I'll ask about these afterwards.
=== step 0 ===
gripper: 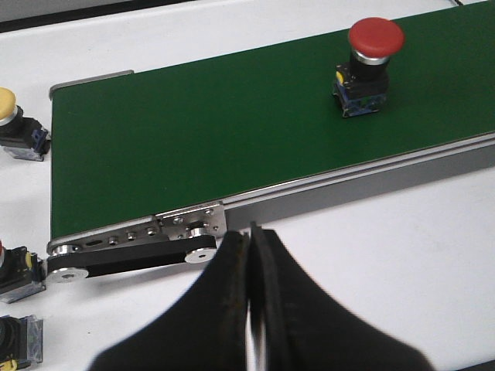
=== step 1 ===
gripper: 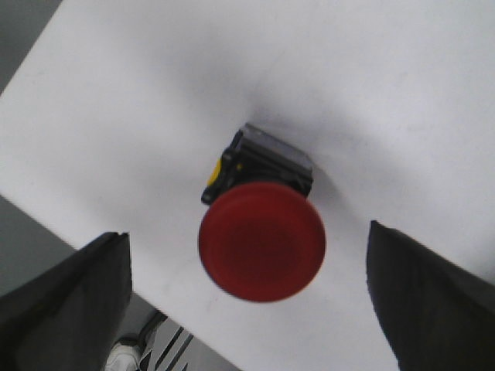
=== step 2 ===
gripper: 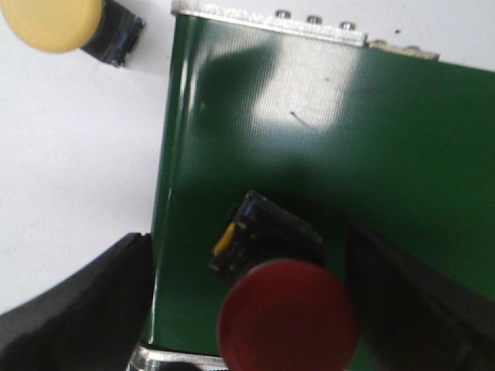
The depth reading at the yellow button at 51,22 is 150 mm.
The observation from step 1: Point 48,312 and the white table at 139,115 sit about 118 mm from each other.
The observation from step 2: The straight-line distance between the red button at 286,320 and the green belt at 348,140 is 92 mm.
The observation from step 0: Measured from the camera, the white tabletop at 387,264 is 333 mm away.
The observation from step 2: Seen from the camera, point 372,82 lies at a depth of 164 mm.
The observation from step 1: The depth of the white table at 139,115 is 177 mm.
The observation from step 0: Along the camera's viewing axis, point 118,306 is 321 mm out.
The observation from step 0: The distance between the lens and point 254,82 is 350 mm.
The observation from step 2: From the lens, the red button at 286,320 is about 102 mm away.
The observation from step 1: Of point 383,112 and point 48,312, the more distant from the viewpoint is point 383,112.
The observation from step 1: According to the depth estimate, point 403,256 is 99 mm from the camera.
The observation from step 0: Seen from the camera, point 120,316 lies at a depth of 318 mm.
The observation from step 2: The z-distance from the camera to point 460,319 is 72 mm.
